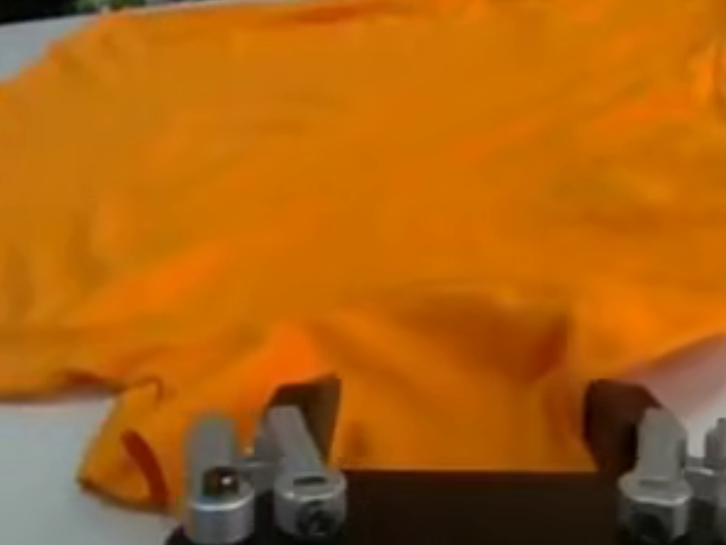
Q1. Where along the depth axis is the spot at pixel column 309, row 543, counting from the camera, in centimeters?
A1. 15.5 cm.

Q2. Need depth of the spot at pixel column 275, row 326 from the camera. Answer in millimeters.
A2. 276 mm.

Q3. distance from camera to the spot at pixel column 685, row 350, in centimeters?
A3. 23.4 cm.

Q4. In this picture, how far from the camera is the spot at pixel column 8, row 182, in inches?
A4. 18.1 in.

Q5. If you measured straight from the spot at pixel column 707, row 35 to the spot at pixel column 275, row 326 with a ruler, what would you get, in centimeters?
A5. 28.0 cm.

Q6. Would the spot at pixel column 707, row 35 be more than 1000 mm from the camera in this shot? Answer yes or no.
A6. No.

